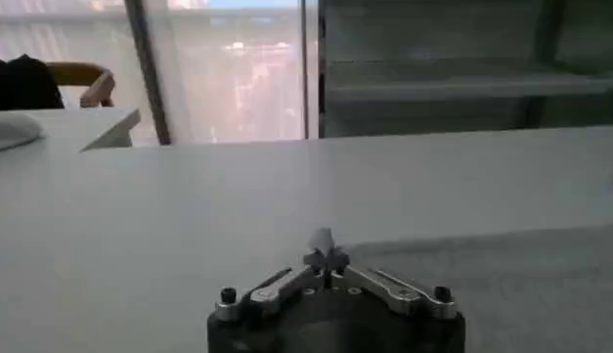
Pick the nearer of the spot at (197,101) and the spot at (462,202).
the spot at (462,202)
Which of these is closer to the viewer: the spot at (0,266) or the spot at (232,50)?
the spot at (0,266)
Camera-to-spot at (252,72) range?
about 1491 mm
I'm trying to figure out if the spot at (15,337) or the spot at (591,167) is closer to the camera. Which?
the spot at (15,337)
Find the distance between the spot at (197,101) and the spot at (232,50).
about 298 mm
